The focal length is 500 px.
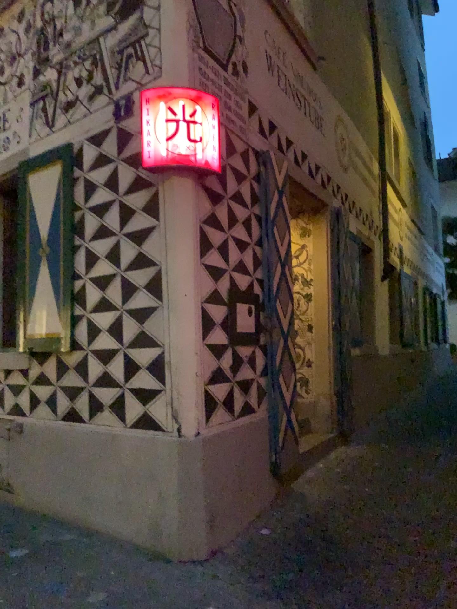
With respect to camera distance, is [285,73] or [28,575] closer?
[28,575]

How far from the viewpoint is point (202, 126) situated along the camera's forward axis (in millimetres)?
3320

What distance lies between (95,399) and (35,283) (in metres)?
1.10

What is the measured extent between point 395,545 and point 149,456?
64.4 inches

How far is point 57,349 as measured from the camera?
3.96 meters

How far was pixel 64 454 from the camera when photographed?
12.6 ft

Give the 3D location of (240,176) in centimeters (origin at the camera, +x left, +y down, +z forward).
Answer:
(-10, -94, 387)

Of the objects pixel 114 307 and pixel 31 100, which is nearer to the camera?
pixel 114 307

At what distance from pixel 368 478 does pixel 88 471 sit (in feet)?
7.89

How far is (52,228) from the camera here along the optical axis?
4.05 meters

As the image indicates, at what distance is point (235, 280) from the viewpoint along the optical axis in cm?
369

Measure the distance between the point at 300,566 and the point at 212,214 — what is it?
228cm

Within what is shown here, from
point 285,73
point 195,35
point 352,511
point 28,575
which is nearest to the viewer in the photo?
point 28,575

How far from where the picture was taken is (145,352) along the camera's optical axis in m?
3.36

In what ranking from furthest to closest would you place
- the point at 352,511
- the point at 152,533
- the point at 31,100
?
the point at 31,100
the point at 352,511
the point at 152,533

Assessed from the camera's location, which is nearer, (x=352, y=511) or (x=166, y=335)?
(x=166, y=335)

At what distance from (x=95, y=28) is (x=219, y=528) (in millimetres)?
3731

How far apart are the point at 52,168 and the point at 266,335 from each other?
2199 millimetres

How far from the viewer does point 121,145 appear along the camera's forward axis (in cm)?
358

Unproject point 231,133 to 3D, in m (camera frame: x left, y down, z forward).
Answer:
(-0.03, -1.24, 3.78)

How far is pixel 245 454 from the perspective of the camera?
3.63 meters

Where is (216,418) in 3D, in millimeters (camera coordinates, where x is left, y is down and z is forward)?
(73, 809, 3373)

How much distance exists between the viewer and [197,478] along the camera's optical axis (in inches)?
121
